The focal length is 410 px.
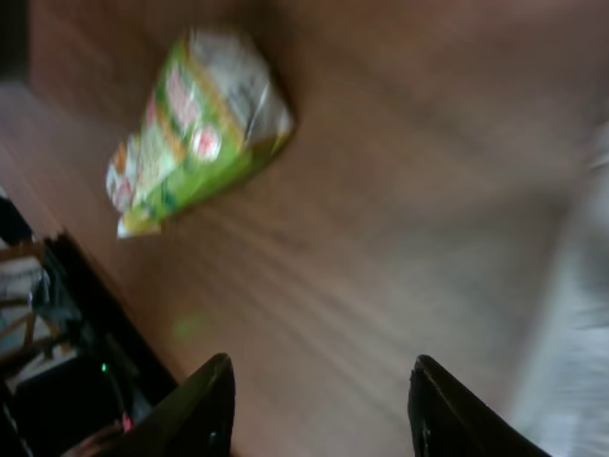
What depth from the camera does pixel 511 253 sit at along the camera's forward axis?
14.6 cm

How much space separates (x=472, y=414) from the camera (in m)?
0.065

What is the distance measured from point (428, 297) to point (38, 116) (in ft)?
1.262

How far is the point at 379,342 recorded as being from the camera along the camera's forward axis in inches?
7.72

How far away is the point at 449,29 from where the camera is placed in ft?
0.459

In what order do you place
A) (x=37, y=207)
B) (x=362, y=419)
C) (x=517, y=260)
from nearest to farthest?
(x=517, y=260) < (x=362, y=419) < (x=37, y=207)

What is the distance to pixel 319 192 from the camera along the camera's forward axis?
0.642 ft

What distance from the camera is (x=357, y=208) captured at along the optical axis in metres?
0.184

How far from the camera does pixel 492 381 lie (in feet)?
0.536

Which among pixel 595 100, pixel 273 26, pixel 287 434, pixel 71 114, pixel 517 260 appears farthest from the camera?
pixel 71 114

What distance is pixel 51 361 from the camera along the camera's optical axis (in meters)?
0.306

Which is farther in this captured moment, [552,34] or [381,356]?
[381,356]

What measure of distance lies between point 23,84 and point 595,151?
45.1 cm

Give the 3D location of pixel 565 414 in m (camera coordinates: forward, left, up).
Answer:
(0.148, -0.097, -0.069)

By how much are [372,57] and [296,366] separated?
0.170 meters

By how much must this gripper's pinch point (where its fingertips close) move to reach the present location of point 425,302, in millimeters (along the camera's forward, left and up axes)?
(80, -49, 3)

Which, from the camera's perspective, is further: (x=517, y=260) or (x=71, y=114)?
(x=71, y=114)

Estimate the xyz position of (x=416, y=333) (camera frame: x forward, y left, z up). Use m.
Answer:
(0.181, -0.050, -0.047)

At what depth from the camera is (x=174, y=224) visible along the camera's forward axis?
0.283m

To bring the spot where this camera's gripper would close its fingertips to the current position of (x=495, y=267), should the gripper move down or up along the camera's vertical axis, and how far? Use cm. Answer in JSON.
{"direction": "up", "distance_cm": 2.0}

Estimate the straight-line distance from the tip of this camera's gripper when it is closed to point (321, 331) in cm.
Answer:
12.6

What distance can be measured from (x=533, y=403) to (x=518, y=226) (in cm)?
7.1

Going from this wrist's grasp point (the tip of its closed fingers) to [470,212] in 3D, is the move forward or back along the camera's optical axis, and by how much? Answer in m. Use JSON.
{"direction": "forward", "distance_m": 0.057}

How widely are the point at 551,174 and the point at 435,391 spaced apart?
94 millimetres

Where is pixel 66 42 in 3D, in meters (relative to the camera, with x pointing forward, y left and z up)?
(0.313, 0.179, 0.140)

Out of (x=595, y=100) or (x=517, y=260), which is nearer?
(x=595, y=100)

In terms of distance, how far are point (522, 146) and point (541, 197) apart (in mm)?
18
